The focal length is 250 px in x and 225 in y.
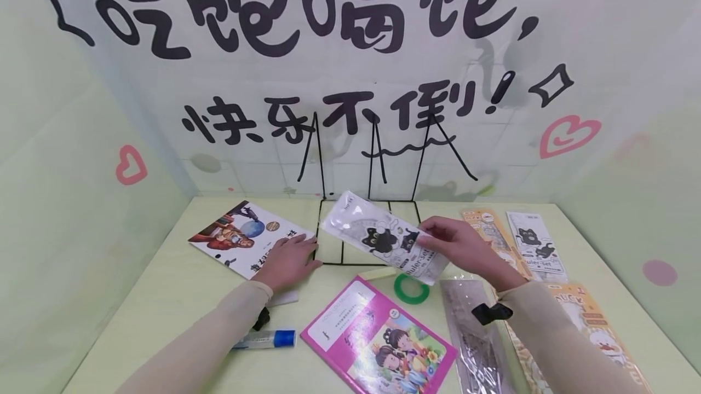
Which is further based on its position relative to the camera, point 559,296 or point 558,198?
point 558,198

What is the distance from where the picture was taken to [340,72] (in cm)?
43.0

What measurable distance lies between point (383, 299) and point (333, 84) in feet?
1.452

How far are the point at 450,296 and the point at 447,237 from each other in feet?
0.571

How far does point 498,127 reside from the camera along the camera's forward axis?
0.512 meters

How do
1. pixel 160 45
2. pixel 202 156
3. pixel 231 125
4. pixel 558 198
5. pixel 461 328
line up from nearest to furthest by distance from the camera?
pixel 160 45 < pixel 461 328 < pixel 231 125 < pixel 202 156 < pixel 558 198

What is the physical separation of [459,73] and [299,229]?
0.474 m

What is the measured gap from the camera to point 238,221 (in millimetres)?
612

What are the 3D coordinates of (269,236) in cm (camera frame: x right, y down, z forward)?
(-18.8, 10.3, 58.3)

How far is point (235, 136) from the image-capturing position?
1.724ft

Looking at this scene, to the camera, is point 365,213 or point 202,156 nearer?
point 365,213

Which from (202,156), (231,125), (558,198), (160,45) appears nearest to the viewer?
(160,45)

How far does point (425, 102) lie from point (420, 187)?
0.266 m

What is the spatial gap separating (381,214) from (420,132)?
0.229 meters

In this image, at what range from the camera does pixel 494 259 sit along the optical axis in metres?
0.351

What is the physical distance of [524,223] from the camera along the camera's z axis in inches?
24.54

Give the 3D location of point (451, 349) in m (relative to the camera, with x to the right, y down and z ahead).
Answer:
(0.162, 0.278, 0.416)

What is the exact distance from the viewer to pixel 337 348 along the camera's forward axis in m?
0.418

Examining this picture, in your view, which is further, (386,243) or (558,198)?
(558,198)

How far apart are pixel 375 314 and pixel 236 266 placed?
29.7cm

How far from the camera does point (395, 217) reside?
39.5 cm

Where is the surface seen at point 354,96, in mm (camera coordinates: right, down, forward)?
(4, -199, 462)

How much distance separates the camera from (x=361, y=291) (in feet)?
1.596
